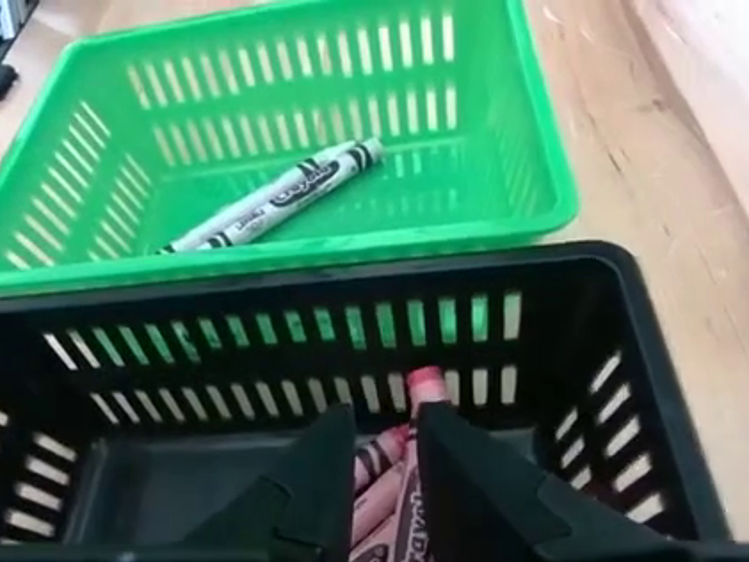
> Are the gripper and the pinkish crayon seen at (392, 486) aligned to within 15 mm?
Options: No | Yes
No
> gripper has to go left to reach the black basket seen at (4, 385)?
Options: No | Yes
Yes
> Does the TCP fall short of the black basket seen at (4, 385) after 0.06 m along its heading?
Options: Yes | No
No
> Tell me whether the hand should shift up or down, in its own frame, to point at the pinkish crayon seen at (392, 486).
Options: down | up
down
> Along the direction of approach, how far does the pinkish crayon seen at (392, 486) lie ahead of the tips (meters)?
0.016 m
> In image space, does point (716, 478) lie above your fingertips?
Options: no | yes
no
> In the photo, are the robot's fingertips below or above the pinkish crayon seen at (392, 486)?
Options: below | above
above
